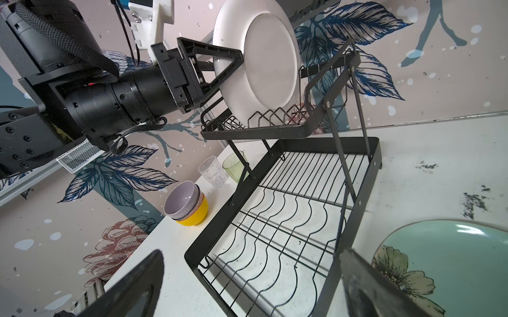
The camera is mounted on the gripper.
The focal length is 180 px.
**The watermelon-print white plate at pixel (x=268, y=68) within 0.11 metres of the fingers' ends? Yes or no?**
No.

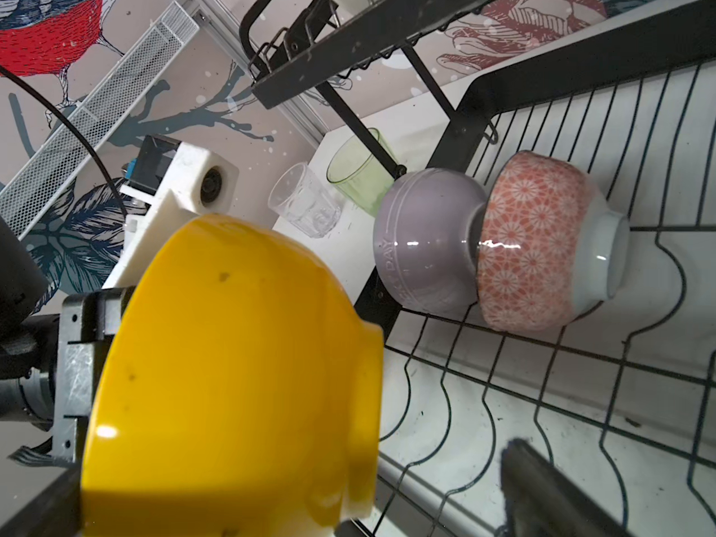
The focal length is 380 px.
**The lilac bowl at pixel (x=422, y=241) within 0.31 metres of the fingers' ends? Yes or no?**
Yes.

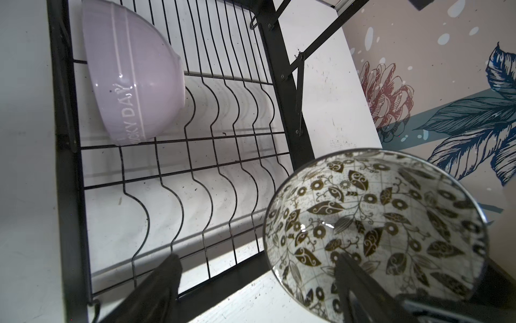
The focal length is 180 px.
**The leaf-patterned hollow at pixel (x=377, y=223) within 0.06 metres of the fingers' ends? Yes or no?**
No.

